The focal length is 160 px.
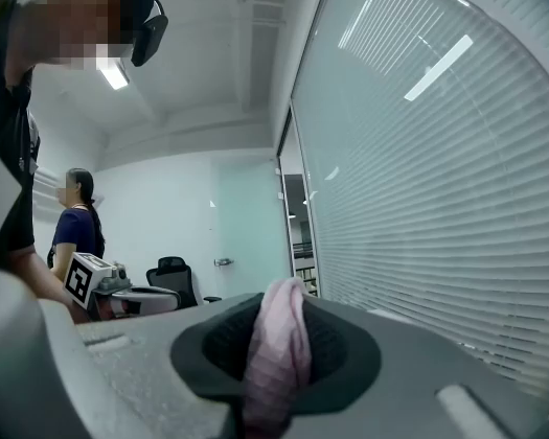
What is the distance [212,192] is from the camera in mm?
2037

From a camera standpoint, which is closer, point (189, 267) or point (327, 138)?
point (327, 138)

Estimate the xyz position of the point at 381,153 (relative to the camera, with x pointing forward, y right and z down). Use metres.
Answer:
(0.448, 0.360, -0.226)

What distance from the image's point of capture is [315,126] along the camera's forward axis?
2.948 ft

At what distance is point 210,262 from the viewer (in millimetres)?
1909

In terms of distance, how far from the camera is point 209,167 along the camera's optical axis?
209.2 cm

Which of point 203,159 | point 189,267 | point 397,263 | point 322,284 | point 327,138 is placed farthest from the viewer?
point 203,159

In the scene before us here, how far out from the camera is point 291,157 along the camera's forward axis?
224.7cm

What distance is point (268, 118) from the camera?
2431mm

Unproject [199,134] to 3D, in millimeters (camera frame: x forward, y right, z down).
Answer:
(2230, -1217, -1365)

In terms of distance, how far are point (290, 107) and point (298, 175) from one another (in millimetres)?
1233

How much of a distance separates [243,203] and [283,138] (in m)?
0.975

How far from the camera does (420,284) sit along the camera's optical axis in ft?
1.075

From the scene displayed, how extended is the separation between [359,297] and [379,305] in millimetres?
129

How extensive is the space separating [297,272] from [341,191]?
178.7cm

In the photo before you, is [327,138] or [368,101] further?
[327,138]

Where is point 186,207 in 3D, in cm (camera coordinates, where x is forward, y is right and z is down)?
(197.8, -118.3, -16.0)

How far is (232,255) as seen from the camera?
6.377 ft

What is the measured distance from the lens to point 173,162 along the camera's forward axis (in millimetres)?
2061

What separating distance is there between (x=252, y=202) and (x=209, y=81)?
6.800ft

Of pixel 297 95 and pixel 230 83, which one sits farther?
pixel 230 83

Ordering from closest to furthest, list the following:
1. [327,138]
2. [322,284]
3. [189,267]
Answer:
[327,138], [322,284], [189,267]

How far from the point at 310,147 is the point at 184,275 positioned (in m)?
1.902
